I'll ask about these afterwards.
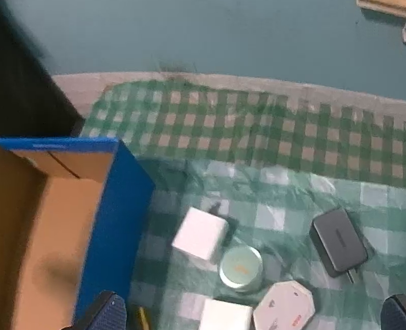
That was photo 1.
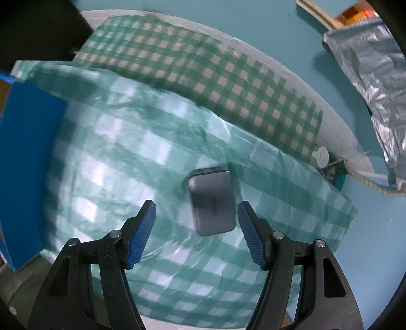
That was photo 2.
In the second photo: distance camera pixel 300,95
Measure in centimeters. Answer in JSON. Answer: {"answer_cm": 50.5}
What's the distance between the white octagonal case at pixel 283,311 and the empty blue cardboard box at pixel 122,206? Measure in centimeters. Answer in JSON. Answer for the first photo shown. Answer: {"answer_cm": 21.0}
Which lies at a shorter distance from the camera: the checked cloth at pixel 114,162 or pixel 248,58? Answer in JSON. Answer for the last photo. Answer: {"answer": "checked cloth at pixel 114,162"}
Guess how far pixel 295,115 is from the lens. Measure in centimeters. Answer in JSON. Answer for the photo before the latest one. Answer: {"answer_cm": 80.6}
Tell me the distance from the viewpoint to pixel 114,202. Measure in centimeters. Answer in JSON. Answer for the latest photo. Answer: {"answer_cm": 17.7}
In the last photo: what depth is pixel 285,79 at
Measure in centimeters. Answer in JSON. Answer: {"answer_cm": 49.3}
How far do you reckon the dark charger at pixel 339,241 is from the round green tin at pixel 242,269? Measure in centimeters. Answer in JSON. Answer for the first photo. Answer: {"answer_cm": 10.7}
